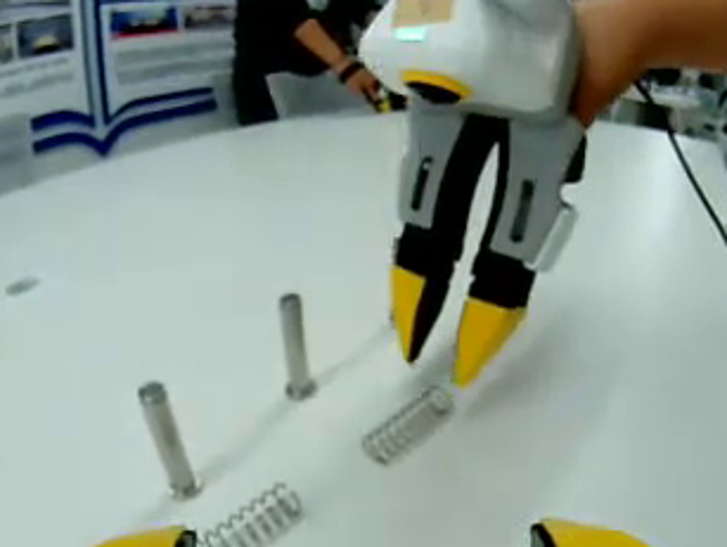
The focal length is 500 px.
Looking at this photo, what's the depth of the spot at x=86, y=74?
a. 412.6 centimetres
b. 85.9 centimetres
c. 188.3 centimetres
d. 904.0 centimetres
c
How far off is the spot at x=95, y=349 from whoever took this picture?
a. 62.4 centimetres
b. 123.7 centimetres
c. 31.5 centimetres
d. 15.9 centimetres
c
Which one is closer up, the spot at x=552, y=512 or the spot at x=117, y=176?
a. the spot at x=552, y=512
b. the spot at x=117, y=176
a
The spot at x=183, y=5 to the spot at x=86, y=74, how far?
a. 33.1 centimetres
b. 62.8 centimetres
b
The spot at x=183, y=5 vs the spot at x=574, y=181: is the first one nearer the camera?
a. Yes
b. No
b
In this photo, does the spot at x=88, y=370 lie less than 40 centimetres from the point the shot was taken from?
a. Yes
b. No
a
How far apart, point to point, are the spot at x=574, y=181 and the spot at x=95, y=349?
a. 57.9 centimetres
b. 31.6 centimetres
b
